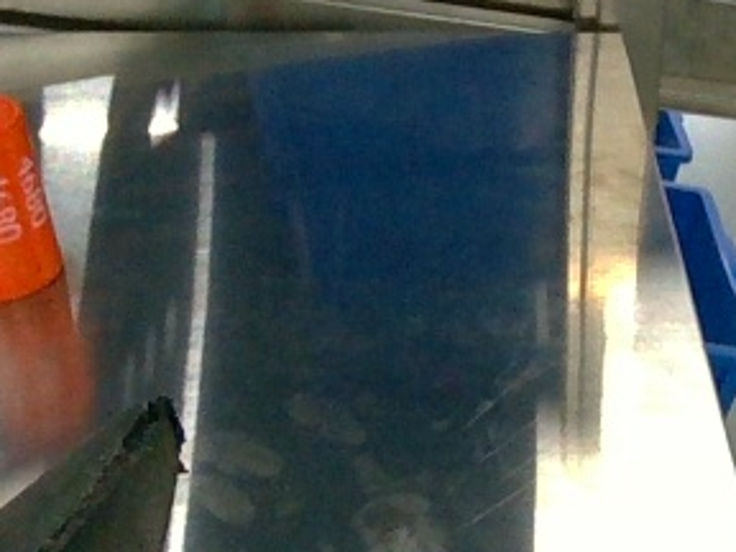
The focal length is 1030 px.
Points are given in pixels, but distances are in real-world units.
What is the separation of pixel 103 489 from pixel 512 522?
0.283 metres

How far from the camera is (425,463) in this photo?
385 millimetres

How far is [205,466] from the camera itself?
0.395 metres

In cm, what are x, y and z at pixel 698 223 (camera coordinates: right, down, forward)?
(42.0, -6.5, 125.4)

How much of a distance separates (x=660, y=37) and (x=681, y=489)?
1.479 feet

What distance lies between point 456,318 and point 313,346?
0.210ft

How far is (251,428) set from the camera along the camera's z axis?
16.07 inches

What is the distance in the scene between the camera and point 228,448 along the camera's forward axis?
15.80 inches

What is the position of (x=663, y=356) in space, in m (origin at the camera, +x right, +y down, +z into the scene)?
(0.126, 0.034, 0.425)

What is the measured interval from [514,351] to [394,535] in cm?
10.9

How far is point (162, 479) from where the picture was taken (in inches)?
4.15

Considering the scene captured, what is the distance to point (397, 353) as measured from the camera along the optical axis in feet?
1.439

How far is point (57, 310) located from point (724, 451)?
29.8 centimetres

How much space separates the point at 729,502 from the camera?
0.355m

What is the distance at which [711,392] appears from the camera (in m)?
0.405

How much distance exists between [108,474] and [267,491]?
29.3cm

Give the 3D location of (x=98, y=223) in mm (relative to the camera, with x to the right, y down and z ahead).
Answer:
(-137, -28, 544)

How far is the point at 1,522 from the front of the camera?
9.0 cm
